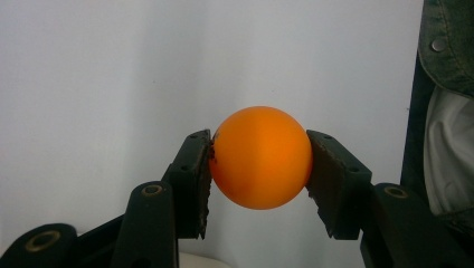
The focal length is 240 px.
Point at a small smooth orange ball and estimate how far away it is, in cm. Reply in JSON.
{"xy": [261, 160], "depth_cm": 7.3}
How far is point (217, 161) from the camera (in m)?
0.08
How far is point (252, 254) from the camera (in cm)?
25.7
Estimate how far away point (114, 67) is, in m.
0.27
